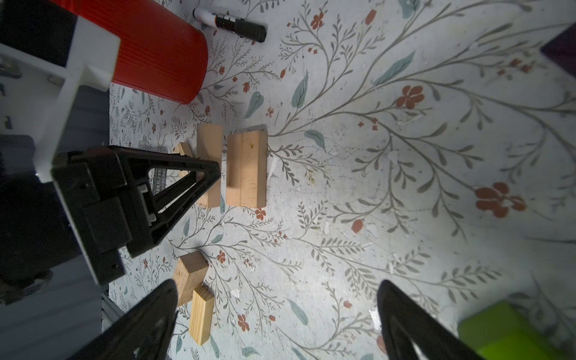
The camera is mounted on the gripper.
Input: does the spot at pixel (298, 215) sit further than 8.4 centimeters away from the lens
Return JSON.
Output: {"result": true}
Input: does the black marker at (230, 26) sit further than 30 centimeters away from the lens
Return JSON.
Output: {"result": false}
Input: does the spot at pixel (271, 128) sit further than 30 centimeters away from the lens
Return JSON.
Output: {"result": false}
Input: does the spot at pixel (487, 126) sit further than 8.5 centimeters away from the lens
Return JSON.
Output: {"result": true}
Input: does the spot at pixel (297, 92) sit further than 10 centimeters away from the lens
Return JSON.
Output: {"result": true}
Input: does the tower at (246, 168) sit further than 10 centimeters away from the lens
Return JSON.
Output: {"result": true}
